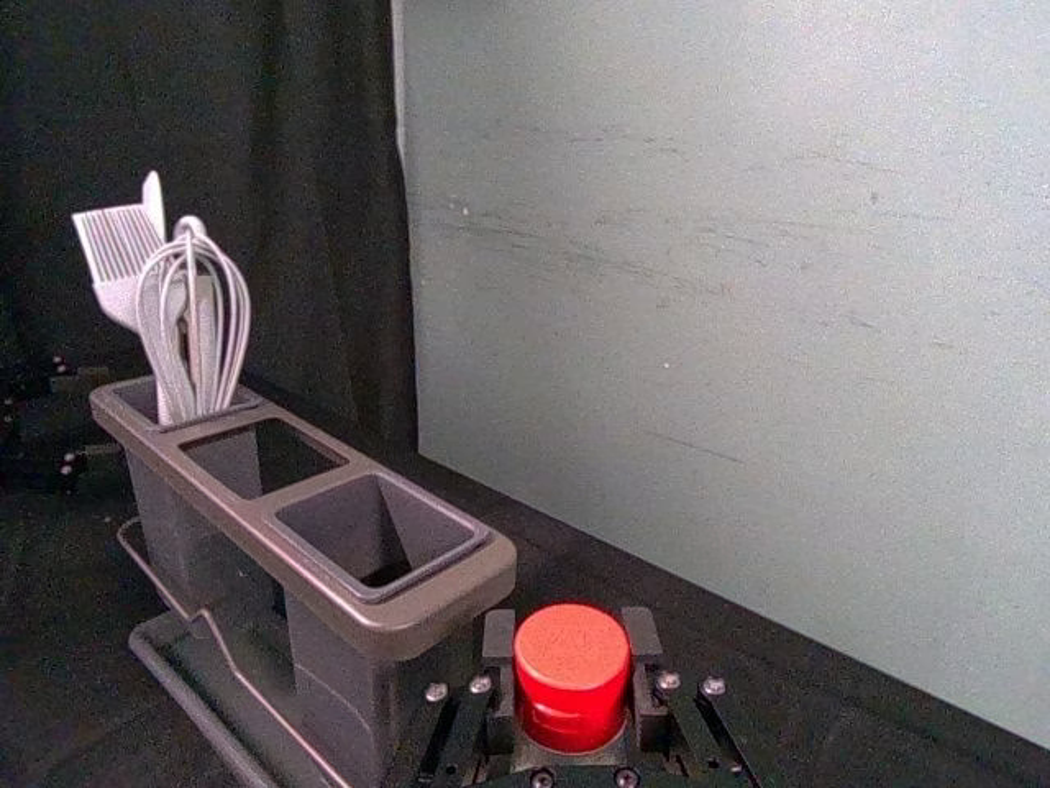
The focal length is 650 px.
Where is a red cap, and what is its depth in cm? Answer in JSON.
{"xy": [573, 673], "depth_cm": 11.7}
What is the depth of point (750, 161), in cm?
65.3
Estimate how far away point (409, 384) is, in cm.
105.9
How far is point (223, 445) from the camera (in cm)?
28.6
